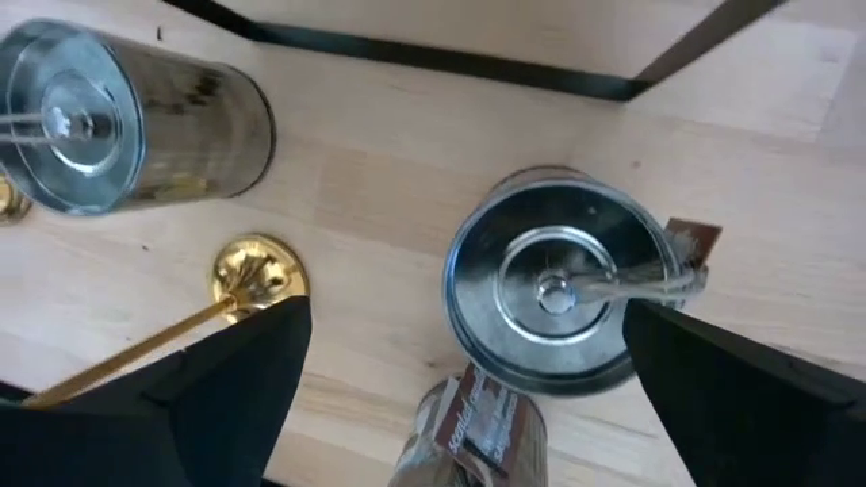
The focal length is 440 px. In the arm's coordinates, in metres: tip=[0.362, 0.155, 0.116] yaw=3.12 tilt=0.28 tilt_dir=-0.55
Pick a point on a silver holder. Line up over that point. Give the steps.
Silver holder: at (562, 290)
Where the gripper would land: (491, 269)
Offset right in the picture ≈ 0.024 m
Offset up in the picture ≈ -0.005 m
Picture right, in the arm's axes = (cos(yaw), sin(yaw)) = (cos(3.12), sin(3.12)) = (-1.000, 0.022)
Picture up, in the arm's axes = (-sin(yaw), cos(yaw)) = (-0.022, -1.000)
Move = offset right × picture right + offset up × picture up = 0.024 × (-1.000, 0.022) + (-0.005) × (-0.022, -1.000) = (-0.024, 0.006) m
Target = tip + move = (0.362, 0.155) + (-0.024, 0.006) = (0.338, 0.161) m
Length of the move = √((-0.024)² + 0.006²) = 0.025 m
Already lined up (within 0.02 m)? 0.025 ≥ 0.02, so no
